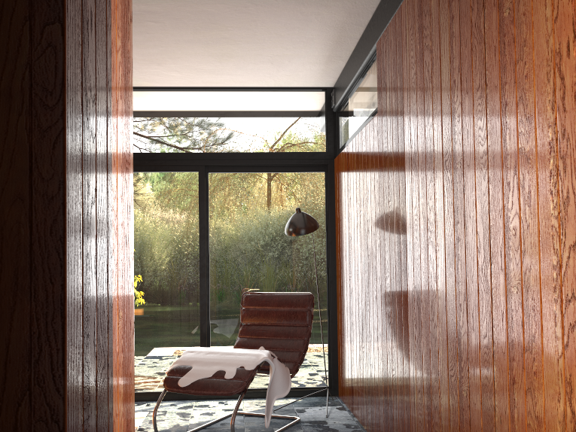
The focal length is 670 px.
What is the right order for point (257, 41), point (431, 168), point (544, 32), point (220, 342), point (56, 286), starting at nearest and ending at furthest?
1. point (56, 286)
2. point (544, 32)
3. point (431, 168)
4. point (257, 41)
5. point (220, 342)

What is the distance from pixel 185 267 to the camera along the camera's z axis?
5.46m

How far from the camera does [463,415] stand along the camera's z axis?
2.47 m

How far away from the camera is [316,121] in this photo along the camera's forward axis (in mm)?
5643

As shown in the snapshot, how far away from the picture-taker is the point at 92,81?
4.25 feet

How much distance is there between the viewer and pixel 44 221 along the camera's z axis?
1.07m

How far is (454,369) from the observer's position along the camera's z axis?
258 centimetres

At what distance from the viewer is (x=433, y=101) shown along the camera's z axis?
2842mm

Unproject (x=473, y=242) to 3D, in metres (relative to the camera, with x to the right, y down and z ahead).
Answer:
(0.66, 0.10, 2.37)

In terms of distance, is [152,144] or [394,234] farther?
[152,144]

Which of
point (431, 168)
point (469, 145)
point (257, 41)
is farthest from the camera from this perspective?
point (257, 41)

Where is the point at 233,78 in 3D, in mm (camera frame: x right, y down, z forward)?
(-438, -1092, 5349)

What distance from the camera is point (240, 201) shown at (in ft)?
18.3

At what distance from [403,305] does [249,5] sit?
191 cm

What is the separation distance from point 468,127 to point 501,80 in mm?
316

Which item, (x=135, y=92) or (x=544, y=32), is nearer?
(x=544, y=32)

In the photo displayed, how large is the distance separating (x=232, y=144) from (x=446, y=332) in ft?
10.7

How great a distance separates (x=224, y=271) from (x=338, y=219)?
1041mm

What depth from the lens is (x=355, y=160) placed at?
466cm

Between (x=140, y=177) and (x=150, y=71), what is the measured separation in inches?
35.3

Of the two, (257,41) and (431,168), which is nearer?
(431,168)

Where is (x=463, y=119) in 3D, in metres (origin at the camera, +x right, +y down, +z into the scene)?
(0.64, -0.35, 2.47)

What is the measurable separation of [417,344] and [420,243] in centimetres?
47
